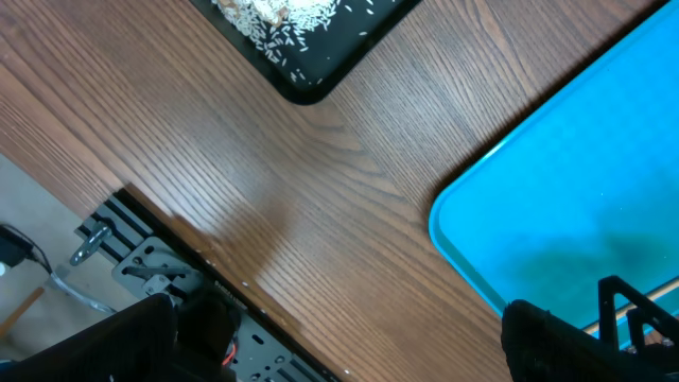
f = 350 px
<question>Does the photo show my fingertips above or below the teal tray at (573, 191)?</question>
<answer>below</answer>
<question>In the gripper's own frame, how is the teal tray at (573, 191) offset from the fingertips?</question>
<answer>right 24.0 centimetres, down 8.3 centimetres, forward 24.8 centimetres</answer>
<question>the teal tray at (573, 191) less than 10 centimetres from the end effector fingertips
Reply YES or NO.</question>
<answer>NO</answer>
